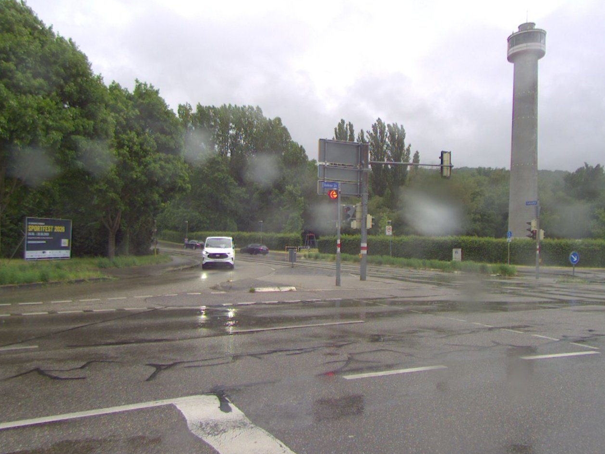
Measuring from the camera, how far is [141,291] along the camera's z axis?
13072mm

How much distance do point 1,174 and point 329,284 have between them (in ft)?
61.8

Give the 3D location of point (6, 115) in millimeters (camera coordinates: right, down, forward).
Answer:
(-11318, -4104, 17582)

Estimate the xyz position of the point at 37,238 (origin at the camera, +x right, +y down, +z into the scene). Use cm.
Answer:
(-1440, 60, 2497)

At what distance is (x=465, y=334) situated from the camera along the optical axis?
813 cm

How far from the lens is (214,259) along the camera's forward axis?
29087mm

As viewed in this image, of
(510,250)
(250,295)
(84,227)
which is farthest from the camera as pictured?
(510,250)

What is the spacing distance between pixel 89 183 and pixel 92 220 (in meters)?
12.0

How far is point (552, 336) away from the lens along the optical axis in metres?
8.12

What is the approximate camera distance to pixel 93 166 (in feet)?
73.6

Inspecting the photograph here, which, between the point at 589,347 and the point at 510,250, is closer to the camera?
the point at 589,347

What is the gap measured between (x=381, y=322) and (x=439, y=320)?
124 centimetres

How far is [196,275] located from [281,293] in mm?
7234

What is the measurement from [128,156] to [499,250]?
3802 cm

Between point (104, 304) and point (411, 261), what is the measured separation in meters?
29.0

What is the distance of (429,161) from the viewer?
23569 millimetres

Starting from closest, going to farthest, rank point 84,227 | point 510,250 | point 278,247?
point 84,227, point 510,250, point 278,247

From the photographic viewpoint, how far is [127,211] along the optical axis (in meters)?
43.1

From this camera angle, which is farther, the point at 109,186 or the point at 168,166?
the point at 168,166

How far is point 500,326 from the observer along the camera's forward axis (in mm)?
8866

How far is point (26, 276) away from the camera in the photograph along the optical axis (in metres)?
15.5

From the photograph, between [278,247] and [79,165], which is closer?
[79,165]

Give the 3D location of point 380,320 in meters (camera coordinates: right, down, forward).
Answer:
(1.56, 1.80, 9.52)
